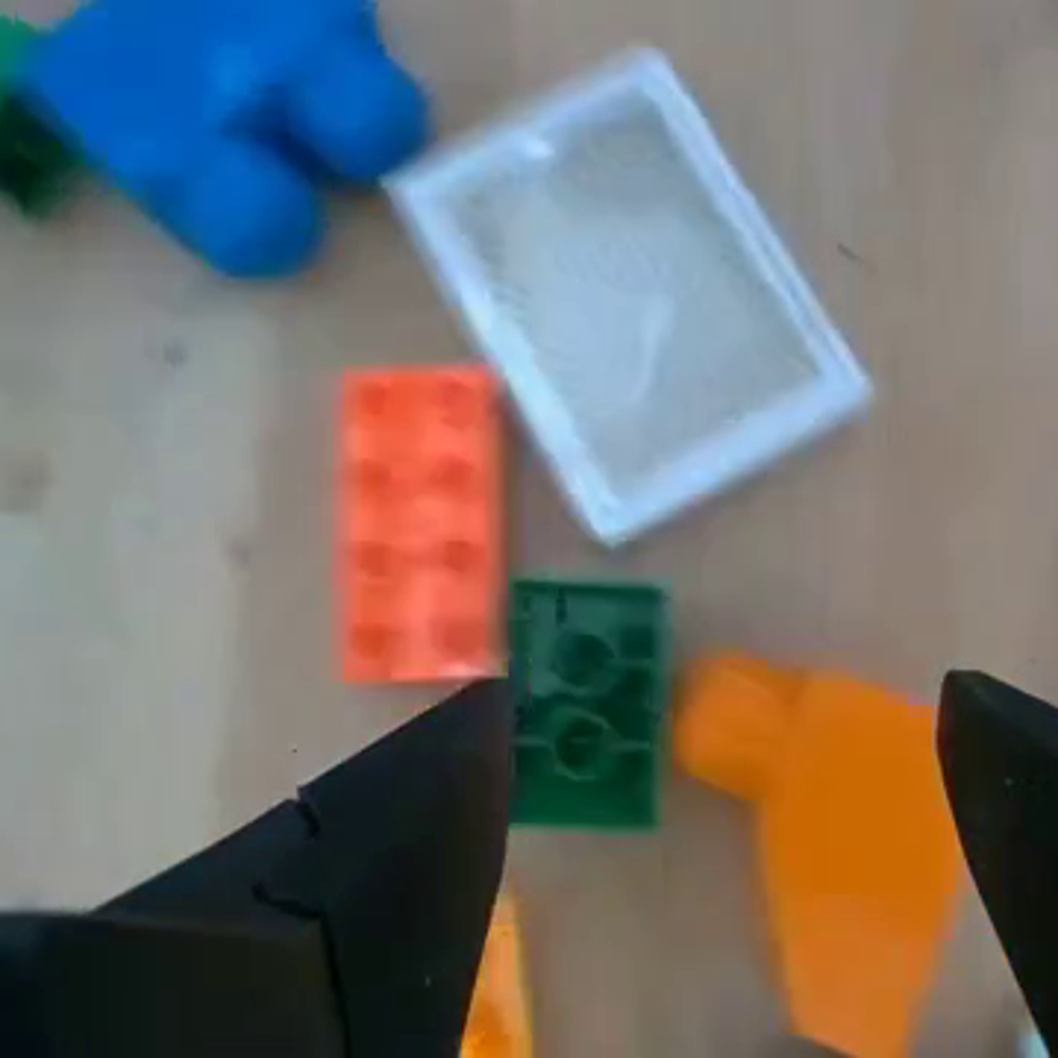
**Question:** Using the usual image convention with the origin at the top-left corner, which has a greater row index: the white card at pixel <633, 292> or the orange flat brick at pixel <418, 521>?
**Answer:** the orange flat brick

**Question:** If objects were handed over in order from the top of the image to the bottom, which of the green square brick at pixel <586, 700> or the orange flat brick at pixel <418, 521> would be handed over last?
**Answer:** the green square brick

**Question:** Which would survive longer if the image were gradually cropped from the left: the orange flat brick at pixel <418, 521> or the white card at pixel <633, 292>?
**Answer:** the white card

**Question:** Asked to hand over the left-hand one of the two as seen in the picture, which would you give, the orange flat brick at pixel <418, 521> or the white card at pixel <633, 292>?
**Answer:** the orange flat brick

